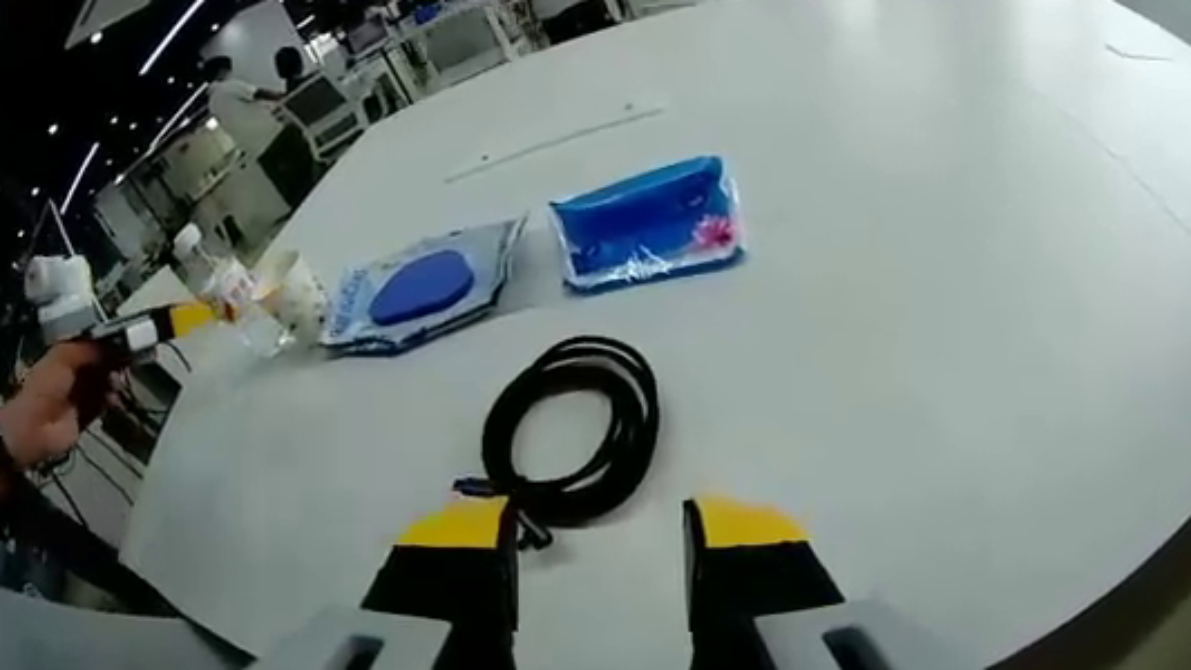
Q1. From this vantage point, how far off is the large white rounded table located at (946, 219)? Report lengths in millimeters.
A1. roughly 262 mm

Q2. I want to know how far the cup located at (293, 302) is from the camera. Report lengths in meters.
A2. roughly 0.393 m

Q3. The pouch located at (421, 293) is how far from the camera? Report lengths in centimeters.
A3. roughly 39.3 cm

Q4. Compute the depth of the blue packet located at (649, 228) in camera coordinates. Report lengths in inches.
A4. roughly 13.5 in

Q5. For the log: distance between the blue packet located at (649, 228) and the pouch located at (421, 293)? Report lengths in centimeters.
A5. roughly 20.2 cm

